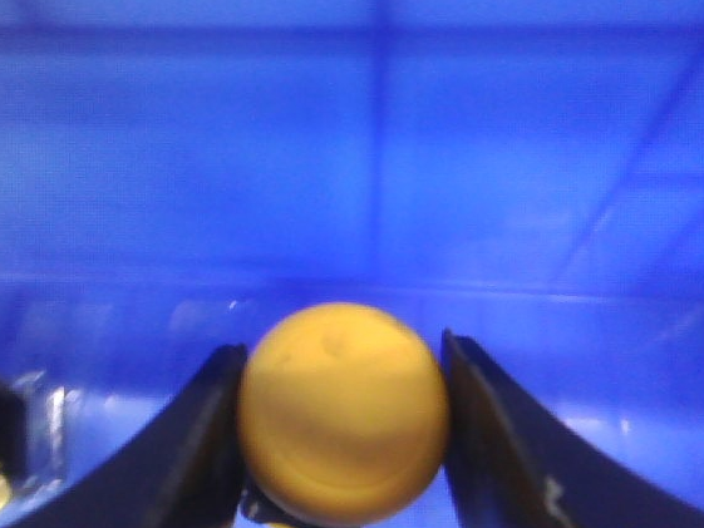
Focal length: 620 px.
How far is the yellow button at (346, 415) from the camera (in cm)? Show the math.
Actual size ≈ 3.5 cm
Opposite edges: (239, 415), (448, 415)
Size in the image = 448 − 239 = 209 px
Depth = focal length × actual size / size in the image = 620 × 3.5 / 209 = 10.4 cm
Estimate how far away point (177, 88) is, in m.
0.141
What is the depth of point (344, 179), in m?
0.169
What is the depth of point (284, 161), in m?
0.163
